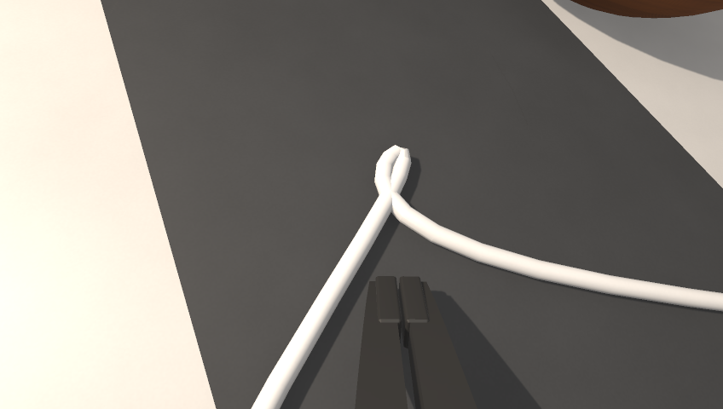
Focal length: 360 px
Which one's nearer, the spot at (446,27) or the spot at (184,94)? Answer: spot at (184,94)
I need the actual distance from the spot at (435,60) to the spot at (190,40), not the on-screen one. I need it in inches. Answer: 3.8
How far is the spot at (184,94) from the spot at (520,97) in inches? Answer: 5.2
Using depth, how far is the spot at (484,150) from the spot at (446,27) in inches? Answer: 2.7
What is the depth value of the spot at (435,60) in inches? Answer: 6.1
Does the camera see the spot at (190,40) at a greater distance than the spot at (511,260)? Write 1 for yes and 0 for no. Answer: 1
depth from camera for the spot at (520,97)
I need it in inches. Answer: 6.1
